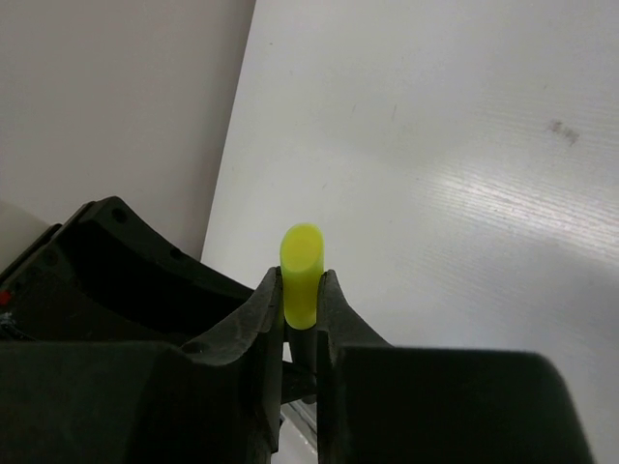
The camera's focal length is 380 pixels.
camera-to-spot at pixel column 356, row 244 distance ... 0.46 m.
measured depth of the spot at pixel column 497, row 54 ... 0.35 m.
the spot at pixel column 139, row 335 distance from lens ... 0.15 m.
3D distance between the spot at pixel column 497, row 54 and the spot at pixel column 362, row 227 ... 0.22 m.
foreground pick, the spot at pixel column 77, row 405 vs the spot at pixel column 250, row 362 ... The spot at pixel column 77, row 405.
